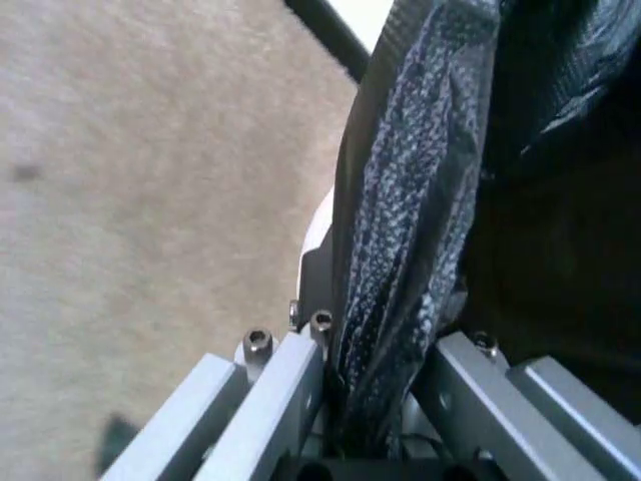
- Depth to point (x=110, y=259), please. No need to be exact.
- ~33 centimeters
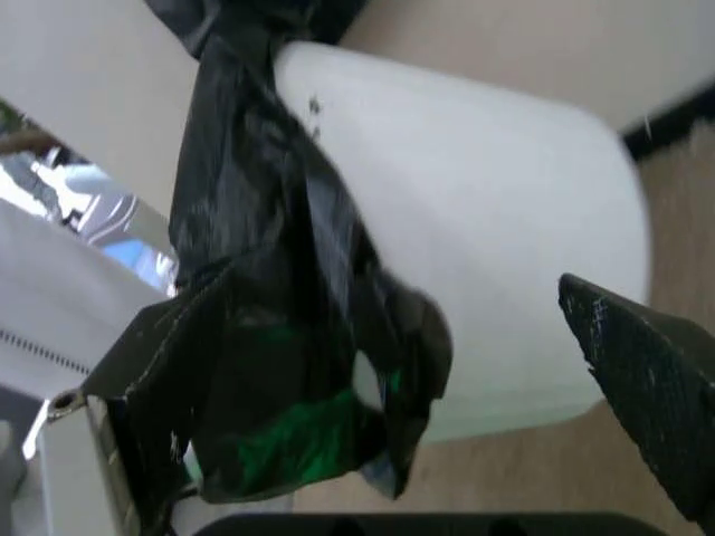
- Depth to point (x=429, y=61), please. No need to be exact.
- ~48 centimeters
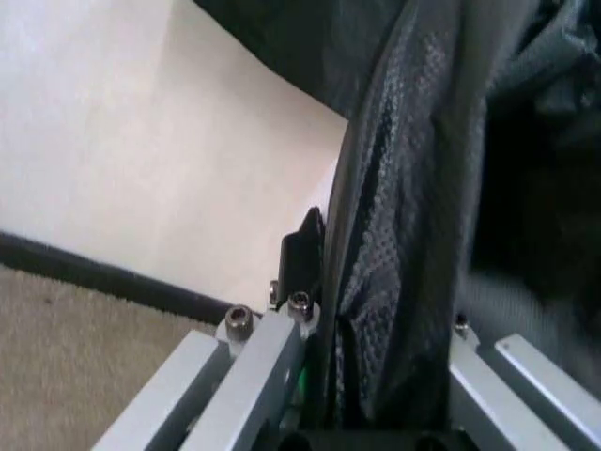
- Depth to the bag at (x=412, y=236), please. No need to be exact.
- ~8 centimeters
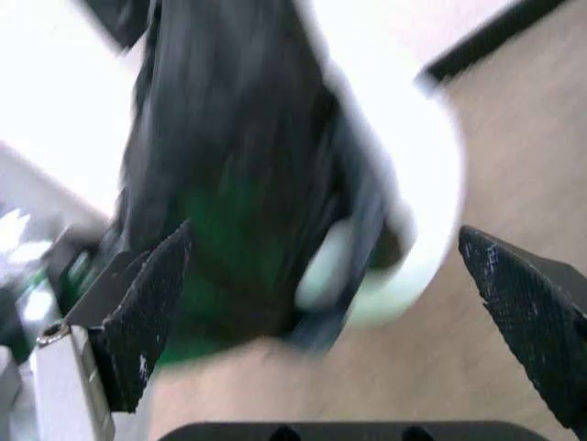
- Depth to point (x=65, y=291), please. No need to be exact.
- ~23 centimeters
